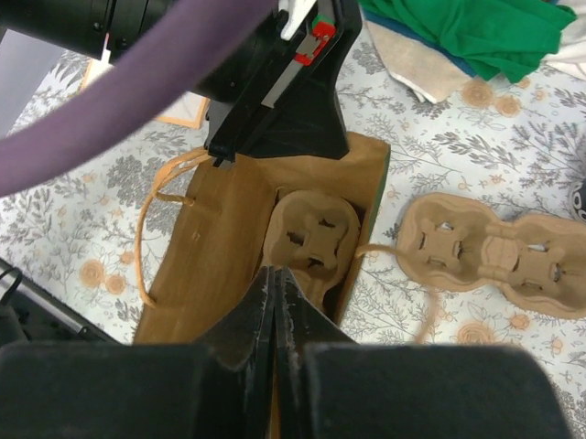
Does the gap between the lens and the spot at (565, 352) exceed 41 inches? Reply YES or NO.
NO
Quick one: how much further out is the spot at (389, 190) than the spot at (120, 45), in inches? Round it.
14 inches
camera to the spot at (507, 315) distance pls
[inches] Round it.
19 inches
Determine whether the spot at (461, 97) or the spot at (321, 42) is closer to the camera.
the spot at (321, 42)
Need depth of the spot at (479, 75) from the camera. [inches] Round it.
20 inches
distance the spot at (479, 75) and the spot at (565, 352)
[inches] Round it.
14 inches
